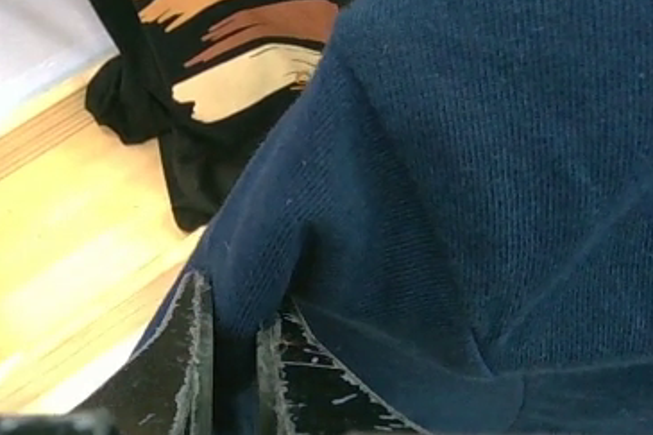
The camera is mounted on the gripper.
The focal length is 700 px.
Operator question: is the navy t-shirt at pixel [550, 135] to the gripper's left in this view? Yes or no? No
